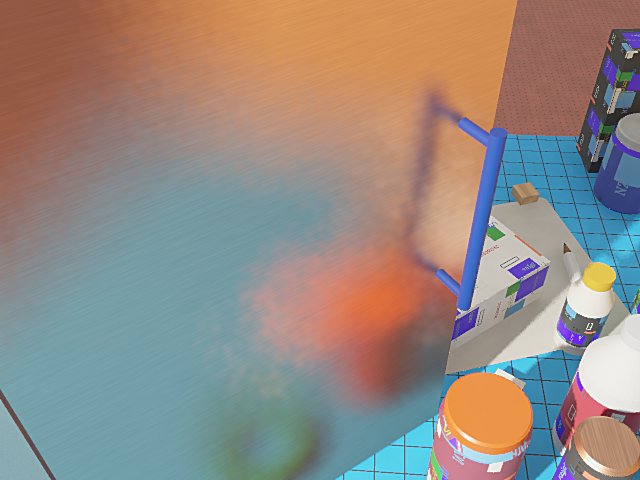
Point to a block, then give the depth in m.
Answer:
(525, 193), 0.937 m

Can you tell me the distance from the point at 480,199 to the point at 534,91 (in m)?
2.069

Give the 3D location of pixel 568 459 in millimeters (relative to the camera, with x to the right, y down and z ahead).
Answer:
(204, 180, 555)

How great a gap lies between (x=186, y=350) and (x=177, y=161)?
138mm

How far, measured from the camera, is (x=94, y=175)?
30.3cm

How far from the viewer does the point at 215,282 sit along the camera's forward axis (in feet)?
1.282

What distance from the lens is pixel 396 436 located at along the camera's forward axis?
679 mm

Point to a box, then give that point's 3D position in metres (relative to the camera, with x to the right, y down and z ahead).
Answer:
(611, 96), at (0.389, -0.191, 0.903)

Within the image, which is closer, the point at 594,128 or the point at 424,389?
the point at 424,389

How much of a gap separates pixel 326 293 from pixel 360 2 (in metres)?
0.201

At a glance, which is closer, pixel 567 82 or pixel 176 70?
pixel 176 70

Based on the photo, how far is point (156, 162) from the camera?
1.043ft

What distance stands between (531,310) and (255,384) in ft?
1.452

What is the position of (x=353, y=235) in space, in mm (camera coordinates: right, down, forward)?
(22, -3, 439)

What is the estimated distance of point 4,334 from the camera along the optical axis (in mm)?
328

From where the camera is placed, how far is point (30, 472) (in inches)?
16.24

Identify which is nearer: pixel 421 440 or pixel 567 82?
pixel 421 440

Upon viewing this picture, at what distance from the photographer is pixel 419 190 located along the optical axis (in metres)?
0.450

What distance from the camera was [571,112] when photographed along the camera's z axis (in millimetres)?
2251
